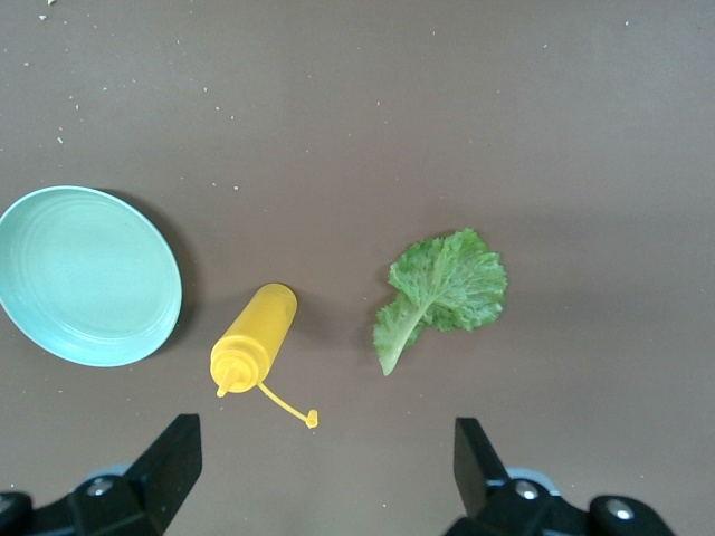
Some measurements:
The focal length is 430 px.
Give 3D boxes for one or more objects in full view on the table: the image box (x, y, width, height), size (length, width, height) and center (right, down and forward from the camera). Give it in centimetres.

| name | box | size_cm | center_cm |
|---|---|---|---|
| yellow squeeze bottle | [210, 284, 108, 145] | [9.2, 4.2, 15.9] | [-6.6, 6.2, 39.9] |
| green lettuce leaf | [373, 229, 134, 147] | [15.2, 10.6, 3.5] | [7.9, 2.8, 45.0] |

